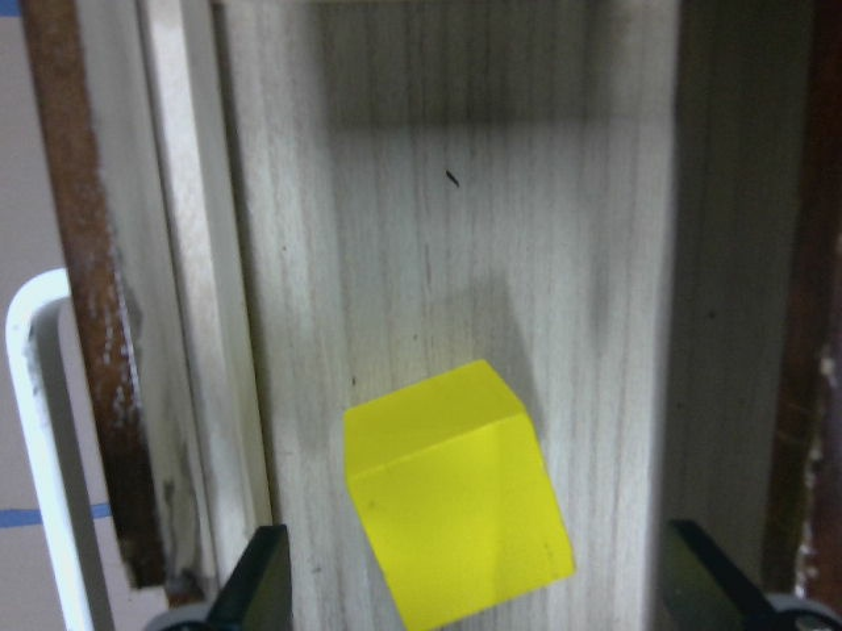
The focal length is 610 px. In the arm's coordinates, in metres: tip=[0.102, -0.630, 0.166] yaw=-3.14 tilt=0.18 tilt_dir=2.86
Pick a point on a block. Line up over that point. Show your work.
Block: pixel (454, 493)
Spot straight below the gripper: (471, 536)
Offset right in the picture ≈ -0.005 m
Offset up in the picture ≈ 0.014 m
Picture right, in the arm's axes = (cos(yaw), sin(yaw)) = (cos(-3.14), sin(-3.14)) = (-1.000, -0.002)
Picture up, in the arm's axes = (-sin(yaw), cos(yaw)) = (0.002, -1.000)
Move = offset right * picture right + offset up * picture up = -0.005 * (-1.000, -0.002) + 0.014 * (0.002, -1.000) = (0.005, -0.014) m
New position = tip + move = (0.102, -0.630) + (0.005, -0.014) = (0.107, -0.644) m
Distance to move = sqrt(0.005^2 + (-0.014)^2) = 0.015 m
Already lined up (within 0.02 m)? 0.015 < 0.02, so yes
